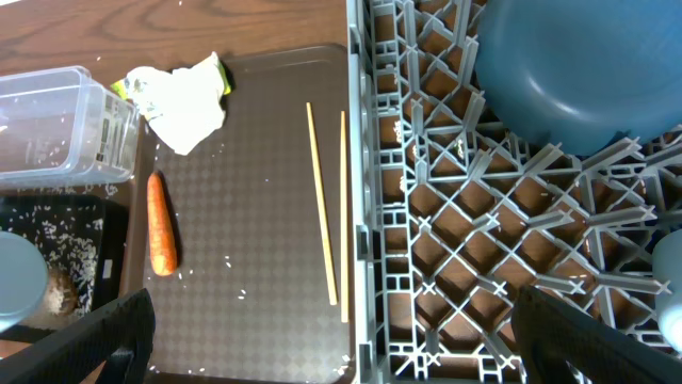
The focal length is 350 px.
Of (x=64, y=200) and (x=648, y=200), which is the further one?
(x=64, y=200)

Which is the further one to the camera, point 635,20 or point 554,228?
point 554,228

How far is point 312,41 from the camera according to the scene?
450 millimetres

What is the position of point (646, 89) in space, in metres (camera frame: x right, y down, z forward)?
(0.237, -0.078, 0.263)

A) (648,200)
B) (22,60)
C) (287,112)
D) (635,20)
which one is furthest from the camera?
(22,60)

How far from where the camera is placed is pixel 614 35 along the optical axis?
26.6cm

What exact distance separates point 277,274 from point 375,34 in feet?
1.01

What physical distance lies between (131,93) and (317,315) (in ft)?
1.15

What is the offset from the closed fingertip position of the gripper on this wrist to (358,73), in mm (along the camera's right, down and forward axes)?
(19, -142, 223)

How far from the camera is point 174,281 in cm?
43.0

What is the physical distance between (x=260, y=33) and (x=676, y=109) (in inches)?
17.62

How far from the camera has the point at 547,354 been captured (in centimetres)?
8.0

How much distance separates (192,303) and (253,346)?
0.307ft

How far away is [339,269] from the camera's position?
382mm

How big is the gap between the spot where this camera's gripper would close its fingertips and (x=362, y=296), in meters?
0.19

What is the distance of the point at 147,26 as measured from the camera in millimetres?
526

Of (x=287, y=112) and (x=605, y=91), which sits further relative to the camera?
(x=287, y=112)

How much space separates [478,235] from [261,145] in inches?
10.75

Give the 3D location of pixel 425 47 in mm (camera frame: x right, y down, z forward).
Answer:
(102, -166, 401)

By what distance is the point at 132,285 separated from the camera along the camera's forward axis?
44.2 cm

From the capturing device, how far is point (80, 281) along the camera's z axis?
18.21 inches

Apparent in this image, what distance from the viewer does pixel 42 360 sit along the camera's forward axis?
6.0cm

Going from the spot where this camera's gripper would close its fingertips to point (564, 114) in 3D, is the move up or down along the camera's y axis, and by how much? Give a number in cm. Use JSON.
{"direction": "up", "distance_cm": 9.6}

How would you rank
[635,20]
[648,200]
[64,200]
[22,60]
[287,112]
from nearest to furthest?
1. [635,20]
2. [648,200]
3. [287,112]
4. [64,200]
5. [22,60]

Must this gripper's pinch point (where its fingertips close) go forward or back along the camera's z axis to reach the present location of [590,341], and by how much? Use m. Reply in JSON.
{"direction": "back", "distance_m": 0.027}

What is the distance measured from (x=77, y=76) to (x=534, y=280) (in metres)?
0.56

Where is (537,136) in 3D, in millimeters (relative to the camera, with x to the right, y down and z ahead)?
(179, -49, 308)
